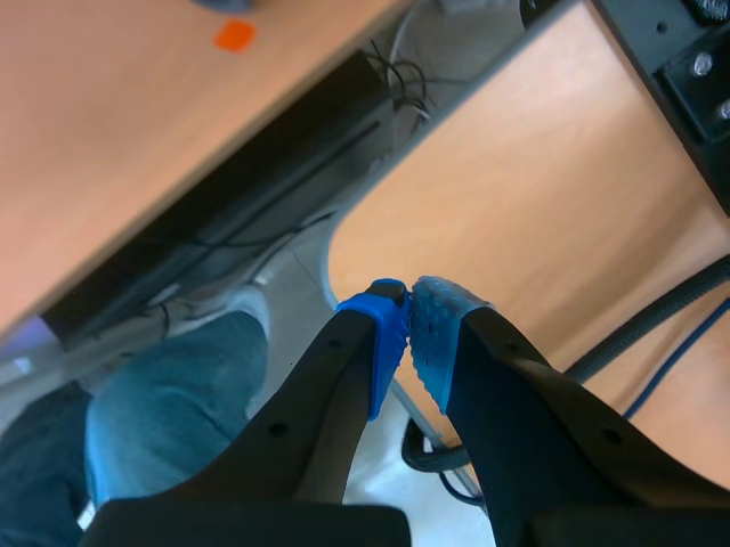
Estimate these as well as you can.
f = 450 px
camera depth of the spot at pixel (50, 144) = 0.308 m
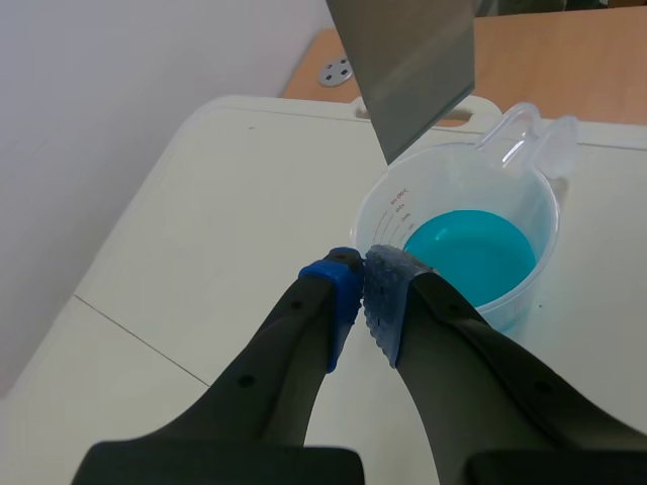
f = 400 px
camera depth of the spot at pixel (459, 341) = 0.080 m
